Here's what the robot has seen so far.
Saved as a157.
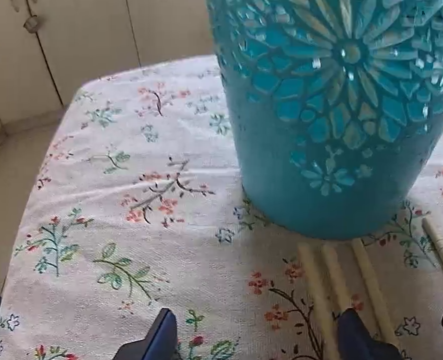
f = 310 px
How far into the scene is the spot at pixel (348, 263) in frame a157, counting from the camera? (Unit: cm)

about 13.8 cm

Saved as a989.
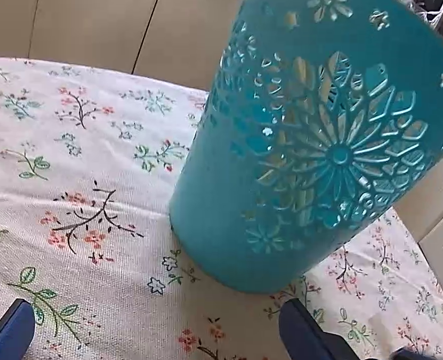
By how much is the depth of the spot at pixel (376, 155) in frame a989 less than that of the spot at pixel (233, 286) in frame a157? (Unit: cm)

3.6 cm

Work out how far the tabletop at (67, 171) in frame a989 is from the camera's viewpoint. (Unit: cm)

about 17.2 cm

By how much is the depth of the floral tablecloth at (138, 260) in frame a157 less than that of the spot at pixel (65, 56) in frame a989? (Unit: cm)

72.0 cm

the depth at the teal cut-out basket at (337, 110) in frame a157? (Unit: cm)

about 9.5 cm

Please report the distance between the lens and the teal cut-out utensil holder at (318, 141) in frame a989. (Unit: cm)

about 10.5 cm

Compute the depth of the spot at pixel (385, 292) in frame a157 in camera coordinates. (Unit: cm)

about 12.4 cm

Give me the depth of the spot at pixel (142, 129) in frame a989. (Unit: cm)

about 24.3 cm

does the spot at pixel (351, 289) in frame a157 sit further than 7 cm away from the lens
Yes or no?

yes

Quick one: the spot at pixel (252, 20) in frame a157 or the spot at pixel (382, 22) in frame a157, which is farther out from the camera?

the spot at pixel (252, 20) in frame a157

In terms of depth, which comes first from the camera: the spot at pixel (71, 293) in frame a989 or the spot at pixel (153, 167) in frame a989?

the spot at pixel (71, 293) in frame a989

